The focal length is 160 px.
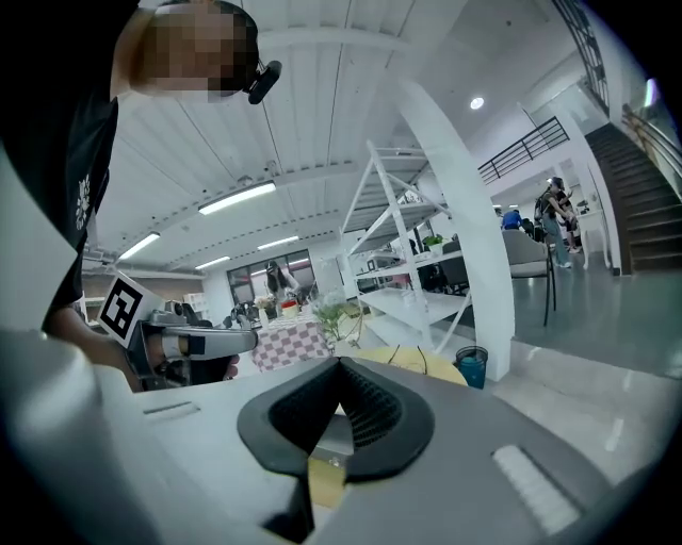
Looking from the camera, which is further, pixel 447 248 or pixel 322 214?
pixel 322 214

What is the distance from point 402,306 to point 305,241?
4.112 m

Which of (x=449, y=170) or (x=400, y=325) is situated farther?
(x=400, y=325)

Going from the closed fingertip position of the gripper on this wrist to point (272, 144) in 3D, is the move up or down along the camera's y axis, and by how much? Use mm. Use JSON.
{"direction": "up", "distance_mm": 1715}

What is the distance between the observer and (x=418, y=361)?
495 mm

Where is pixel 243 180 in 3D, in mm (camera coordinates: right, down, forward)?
(-1180, -1177, 1599)

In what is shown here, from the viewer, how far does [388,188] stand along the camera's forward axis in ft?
3.233

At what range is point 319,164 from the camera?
2.237m

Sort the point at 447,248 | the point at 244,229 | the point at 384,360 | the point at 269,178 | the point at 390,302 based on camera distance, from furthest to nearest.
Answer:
1. the point at 244,229
2. the point at 269,178
3. the point at 390,302
4. the point at 447,248
5. the point at 384,360

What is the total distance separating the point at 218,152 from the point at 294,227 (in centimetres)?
294.5

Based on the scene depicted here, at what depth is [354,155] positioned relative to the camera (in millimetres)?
2220

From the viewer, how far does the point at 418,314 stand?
128.4cm

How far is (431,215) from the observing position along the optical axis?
1.438 metres

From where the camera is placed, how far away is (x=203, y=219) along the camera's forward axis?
8.155 ft

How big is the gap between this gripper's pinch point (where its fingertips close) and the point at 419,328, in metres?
1.138

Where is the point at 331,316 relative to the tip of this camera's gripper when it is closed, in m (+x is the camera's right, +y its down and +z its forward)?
(-0.029, 0.098, 0.504)

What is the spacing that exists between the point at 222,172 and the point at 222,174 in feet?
0.085

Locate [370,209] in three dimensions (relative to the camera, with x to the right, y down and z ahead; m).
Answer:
(0.389, -0.921, 2.047)

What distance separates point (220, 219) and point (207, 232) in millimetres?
622

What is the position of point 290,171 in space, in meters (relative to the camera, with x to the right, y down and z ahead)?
(-0.800, -1.667, 2.208)

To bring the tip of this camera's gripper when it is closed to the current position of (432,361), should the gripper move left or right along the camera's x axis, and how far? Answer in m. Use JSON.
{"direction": "right", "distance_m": 0.312}

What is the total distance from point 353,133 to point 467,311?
265.3 cm

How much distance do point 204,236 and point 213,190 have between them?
1.800m

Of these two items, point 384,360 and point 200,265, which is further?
point 200,265

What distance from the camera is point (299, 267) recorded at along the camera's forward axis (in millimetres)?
4909

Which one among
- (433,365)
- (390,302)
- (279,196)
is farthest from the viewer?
(279,196)

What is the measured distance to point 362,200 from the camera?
1.735 meters
